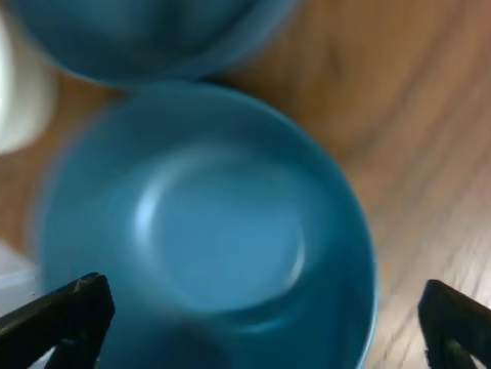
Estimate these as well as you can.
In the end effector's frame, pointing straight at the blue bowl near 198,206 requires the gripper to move down.
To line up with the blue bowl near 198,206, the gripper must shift left.
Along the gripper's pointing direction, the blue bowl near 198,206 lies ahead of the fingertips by 0.113 m.
